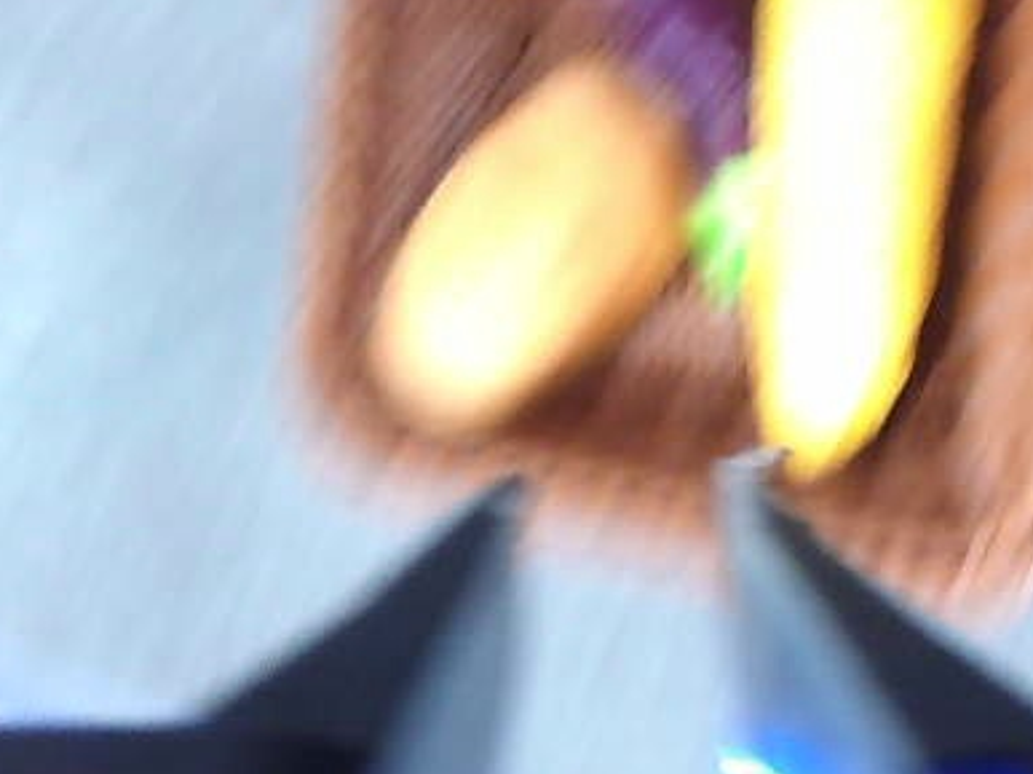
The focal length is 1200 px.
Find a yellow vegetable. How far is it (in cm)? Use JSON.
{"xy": [871, 1], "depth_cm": 27.1}
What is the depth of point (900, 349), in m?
0.274
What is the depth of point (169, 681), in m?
0.403
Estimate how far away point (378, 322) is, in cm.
30.7
